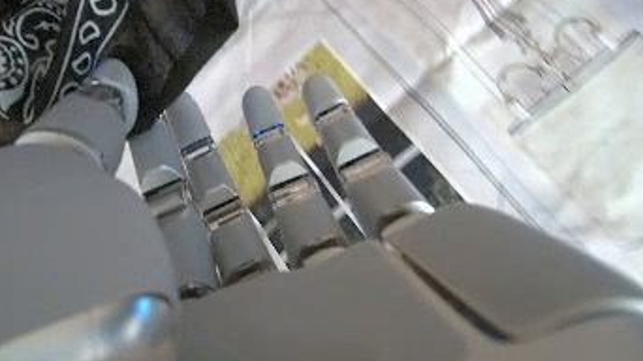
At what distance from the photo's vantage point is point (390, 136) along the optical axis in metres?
0.394

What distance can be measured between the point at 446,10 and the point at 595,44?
108mm

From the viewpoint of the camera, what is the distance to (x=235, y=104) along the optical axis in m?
0.416

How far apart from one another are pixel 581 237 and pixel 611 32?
5.84 inches

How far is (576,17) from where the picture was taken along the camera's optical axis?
0.402 meters

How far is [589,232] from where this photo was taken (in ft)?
1.256

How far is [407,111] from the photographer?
39.6 cm

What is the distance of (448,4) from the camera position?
0.405 metres

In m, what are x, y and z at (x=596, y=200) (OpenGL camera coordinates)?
(0.193, -0.013, -0.385)

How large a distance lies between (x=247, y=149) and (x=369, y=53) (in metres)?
0.137

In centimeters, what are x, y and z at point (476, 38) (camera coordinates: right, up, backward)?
(12.1, 11.0, -40.0)

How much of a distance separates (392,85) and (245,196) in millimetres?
162

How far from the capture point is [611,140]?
39.0 cm

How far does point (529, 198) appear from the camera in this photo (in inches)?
15.15

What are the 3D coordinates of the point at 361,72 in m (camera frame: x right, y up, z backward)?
(0.032, 0.090, -0.403)

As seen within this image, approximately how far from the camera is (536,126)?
39.1 centimetres
